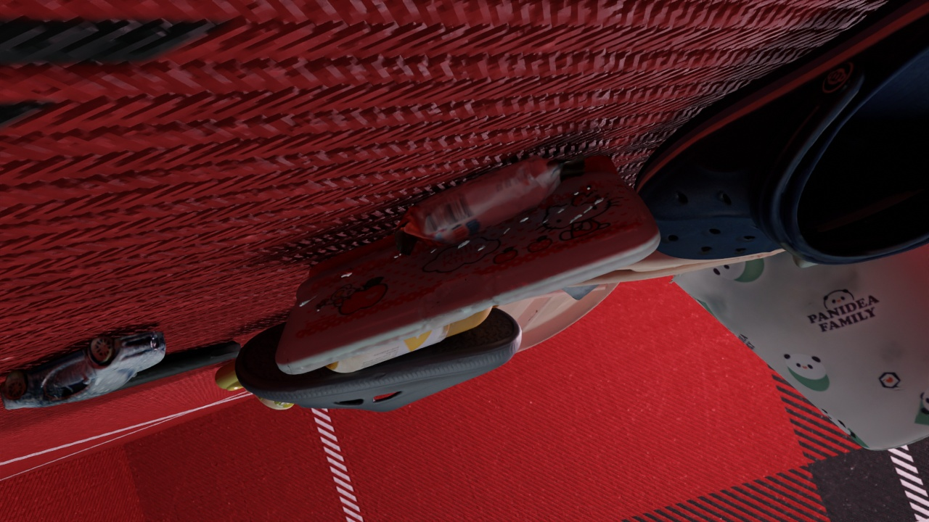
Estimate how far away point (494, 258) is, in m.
0.352
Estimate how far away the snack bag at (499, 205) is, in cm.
33.4
